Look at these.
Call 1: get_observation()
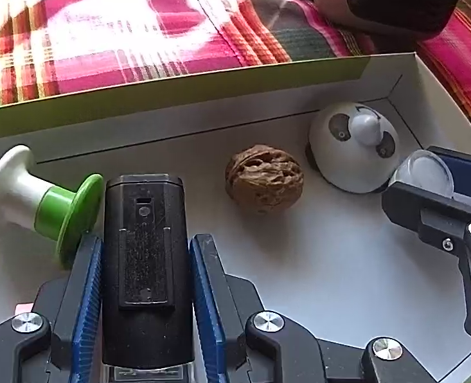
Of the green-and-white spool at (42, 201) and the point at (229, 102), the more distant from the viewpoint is the point at (229, 102).
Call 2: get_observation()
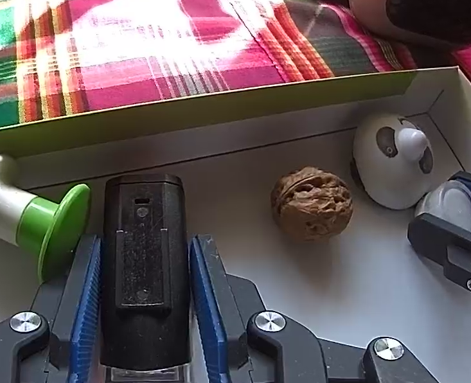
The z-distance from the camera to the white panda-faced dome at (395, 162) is 6.0 inches.
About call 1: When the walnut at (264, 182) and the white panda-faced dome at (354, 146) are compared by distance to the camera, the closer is the walnut.
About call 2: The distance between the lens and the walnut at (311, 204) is 5.0 inches.
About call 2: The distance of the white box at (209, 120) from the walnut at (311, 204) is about 1.7 inches.
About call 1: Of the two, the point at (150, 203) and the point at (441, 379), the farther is the point at (441, 379).
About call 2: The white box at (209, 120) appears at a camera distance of 5.2 inches.
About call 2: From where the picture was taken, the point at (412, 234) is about 6.1 inches away.
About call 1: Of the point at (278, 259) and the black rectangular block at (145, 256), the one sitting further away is the point at (278, 259).
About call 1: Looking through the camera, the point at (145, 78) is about 7.1 inches away.
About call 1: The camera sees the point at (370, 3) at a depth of 8.8 inches.
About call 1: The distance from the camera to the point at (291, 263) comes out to 5.9 inches.
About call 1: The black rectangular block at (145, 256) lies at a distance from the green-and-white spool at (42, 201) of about 1.3 inches.
